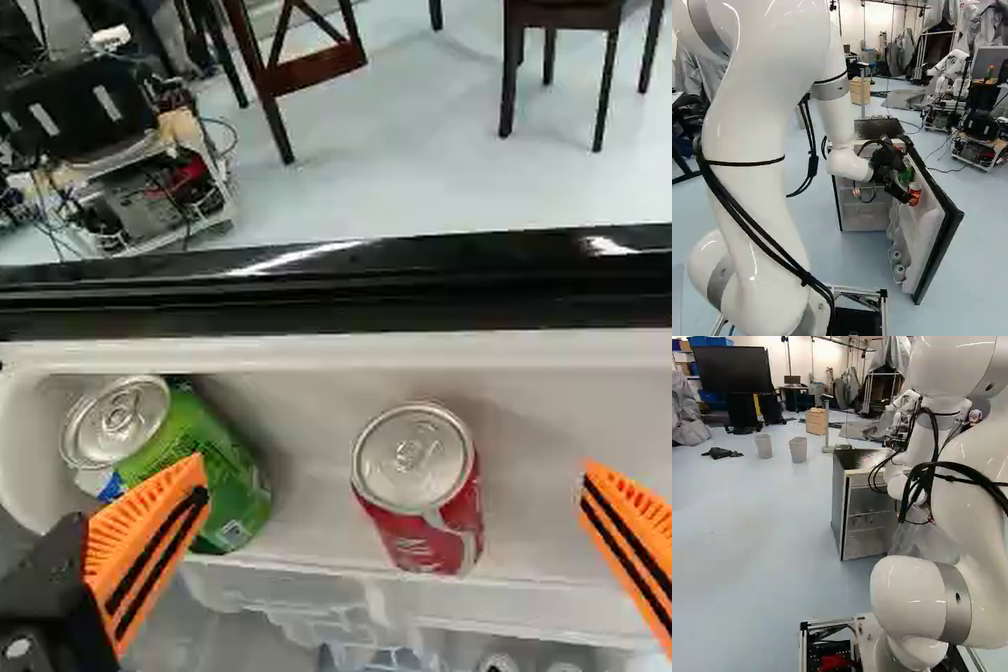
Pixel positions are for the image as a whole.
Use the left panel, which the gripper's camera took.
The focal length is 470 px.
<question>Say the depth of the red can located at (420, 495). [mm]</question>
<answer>~184 mm</answer>
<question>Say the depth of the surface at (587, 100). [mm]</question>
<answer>~1758 mm</answer>
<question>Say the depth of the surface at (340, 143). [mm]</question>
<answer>~2000 mm</answer>
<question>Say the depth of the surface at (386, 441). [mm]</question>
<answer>~206 mm</answer>
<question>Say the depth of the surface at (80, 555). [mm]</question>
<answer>~130 mm</answer>
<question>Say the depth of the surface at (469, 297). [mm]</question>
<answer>~167 mm</answer>
